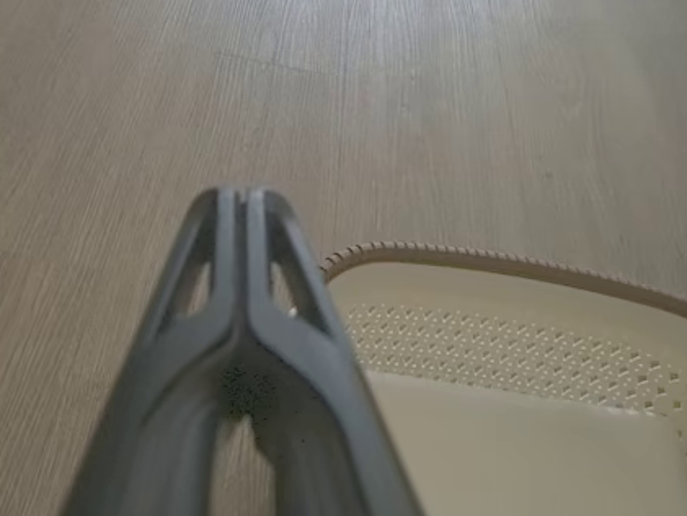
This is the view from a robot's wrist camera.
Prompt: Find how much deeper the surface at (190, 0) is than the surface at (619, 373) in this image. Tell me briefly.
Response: Roughly 338 mm.

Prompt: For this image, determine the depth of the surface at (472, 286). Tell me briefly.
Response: Looks like 515 mm.

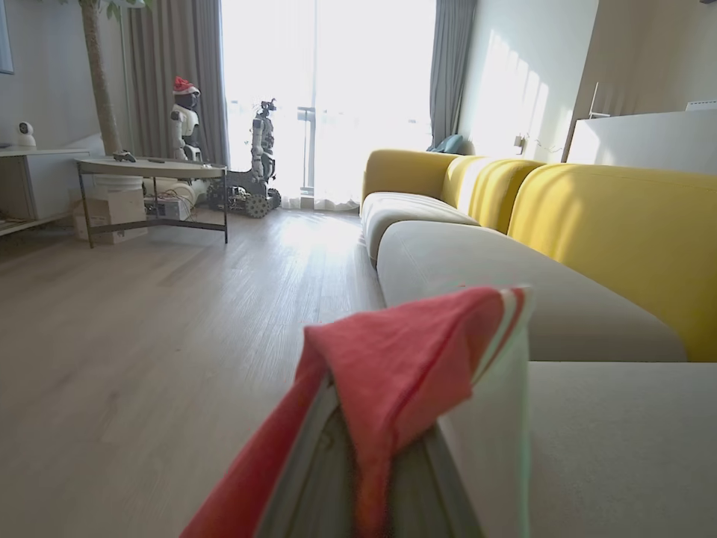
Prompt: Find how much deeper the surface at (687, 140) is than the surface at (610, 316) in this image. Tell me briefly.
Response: Roughly 391 mm.

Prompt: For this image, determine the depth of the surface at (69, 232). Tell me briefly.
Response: Looks like 2444 mm.

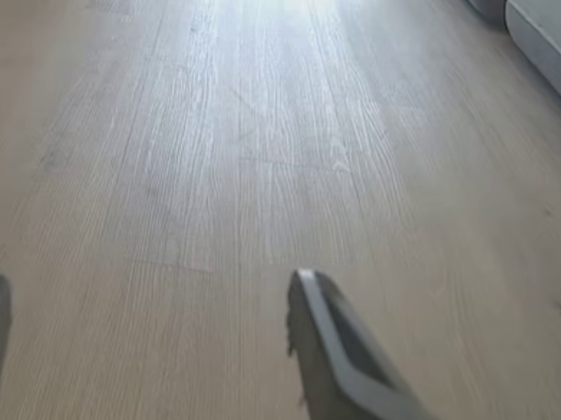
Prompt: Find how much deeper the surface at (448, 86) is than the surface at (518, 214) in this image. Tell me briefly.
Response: Roughly 410 mm.

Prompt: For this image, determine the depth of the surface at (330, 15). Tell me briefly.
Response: Looks like 1871 mm.

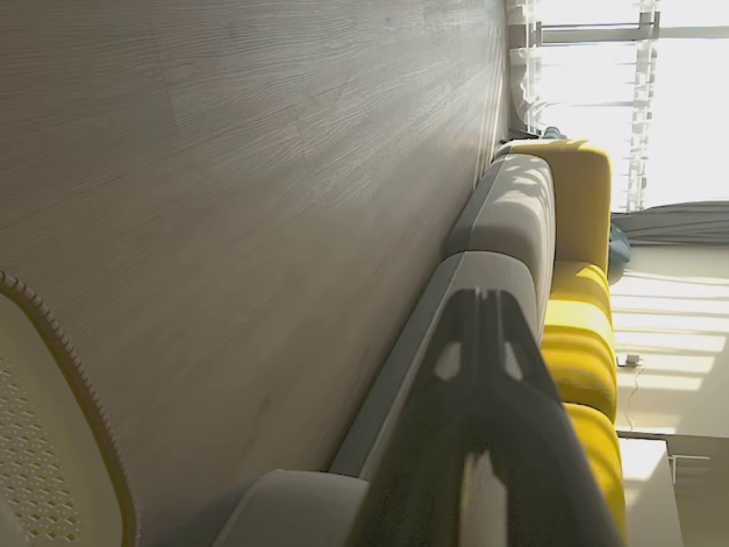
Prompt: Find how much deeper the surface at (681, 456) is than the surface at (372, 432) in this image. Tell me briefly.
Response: Roughly 1093 mm.

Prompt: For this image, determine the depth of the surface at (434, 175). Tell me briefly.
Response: Looks like 1968 mm.

